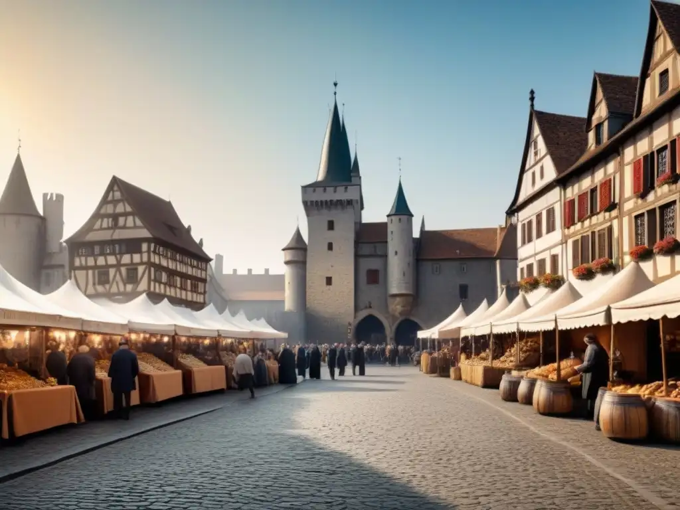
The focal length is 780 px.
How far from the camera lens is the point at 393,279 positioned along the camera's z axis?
65.0m

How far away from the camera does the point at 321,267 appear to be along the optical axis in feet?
222

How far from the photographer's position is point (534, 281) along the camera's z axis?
1222 inches

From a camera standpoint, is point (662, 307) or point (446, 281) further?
point (446, 281)

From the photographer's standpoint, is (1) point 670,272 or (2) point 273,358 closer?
(1) point 670,272

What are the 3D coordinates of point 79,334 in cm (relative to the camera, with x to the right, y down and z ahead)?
(-622, 190, 1869)

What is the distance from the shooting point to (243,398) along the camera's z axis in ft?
70.0

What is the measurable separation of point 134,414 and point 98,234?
32197mm

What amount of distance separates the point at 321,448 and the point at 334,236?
2284 inches

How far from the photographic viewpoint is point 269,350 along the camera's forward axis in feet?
115

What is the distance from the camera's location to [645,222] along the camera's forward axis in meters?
21.8

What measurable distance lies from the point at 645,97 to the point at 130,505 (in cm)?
1985

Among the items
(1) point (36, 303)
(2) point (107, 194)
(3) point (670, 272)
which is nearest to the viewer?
(1) point (36, 303)

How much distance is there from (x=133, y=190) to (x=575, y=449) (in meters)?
43.3

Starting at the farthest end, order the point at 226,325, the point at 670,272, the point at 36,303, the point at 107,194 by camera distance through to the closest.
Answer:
the point at 107,194, the point at 226,325, the point at 670,272, the point at 36,303

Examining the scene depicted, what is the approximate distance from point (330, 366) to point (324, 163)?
4223cm

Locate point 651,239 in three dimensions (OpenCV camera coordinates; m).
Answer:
(8.51, -0.43, 21.41)

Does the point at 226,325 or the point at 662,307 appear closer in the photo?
the point at 662,307

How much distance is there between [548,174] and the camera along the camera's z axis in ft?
105

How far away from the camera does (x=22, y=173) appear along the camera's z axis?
6494 cm

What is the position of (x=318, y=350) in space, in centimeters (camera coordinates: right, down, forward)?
(-91, 404, 3297)

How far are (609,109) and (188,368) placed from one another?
15.9 m

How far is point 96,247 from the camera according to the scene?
47.3m
